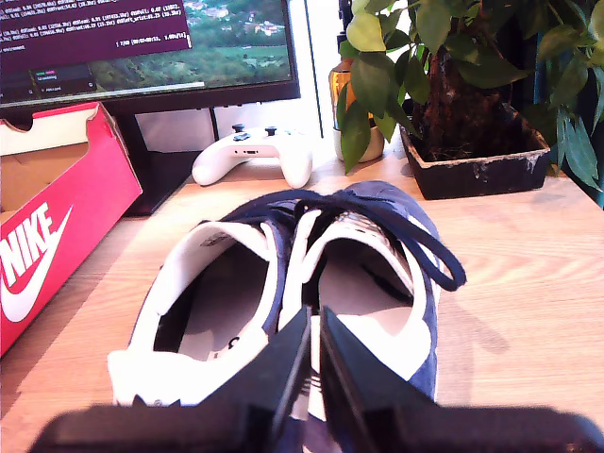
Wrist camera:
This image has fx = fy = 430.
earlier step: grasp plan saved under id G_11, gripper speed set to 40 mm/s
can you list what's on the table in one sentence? there's a pair of blue and white shoes, a red nike box, a white game controller, a monitor, an amber bottle and a plant in a dark pot on the table.
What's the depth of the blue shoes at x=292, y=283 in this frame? 232 mm
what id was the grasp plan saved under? it was saved under G_11
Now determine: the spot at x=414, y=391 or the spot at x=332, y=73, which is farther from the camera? the spot at x=332, y=73
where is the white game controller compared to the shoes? the white game controller is on the table behind the shoes.
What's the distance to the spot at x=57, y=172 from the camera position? 507 mm
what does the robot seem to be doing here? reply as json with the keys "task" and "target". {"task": "reaching toward the shoes, maybe to pick them up", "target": "shoes"}
